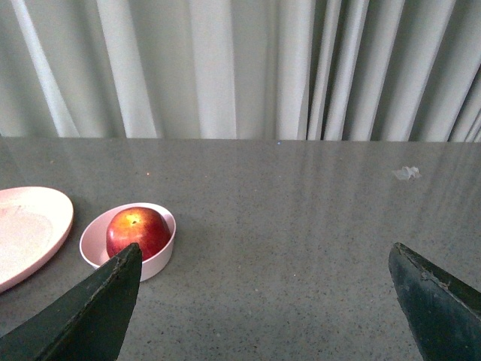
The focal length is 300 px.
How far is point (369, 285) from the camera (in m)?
0.37
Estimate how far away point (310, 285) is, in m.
0.37
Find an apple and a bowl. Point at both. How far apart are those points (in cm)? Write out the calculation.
Apple: at (136, 225), depth ≈ 36.1 cm
Bowl: at (94, 236), depth ≈ 40.2 cm
Offset in the image plane ≈ 7.5 cm
Depth offset = 40.2 - 36.1 = 4.1 cm
Distance = √(offset in the image plane² + depth offset²) = √(7.5² + 4.1²) = 8.5 cm
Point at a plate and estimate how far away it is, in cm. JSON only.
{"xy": [35, 213], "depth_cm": 48.8}
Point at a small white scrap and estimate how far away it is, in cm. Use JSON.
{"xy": [406, 173], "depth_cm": 59.5}
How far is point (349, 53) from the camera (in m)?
0.58
